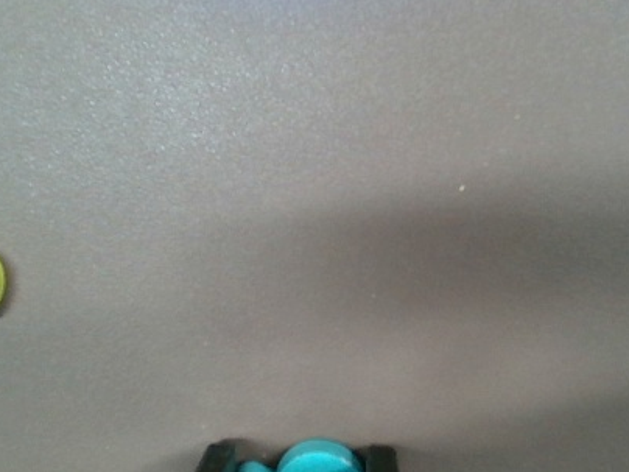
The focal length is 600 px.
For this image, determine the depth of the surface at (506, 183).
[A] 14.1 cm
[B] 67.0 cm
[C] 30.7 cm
A
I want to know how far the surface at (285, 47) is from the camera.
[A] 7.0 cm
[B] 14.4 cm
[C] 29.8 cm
B
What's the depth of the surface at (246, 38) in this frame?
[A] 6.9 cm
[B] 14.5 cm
B
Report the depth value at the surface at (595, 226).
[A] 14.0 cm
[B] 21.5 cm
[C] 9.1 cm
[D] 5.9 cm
A
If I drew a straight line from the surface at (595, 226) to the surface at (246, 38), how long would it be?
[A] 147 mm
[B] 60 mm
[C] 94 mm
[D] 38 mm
C
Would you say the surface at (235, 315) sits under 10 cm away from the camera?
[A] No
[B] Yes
A
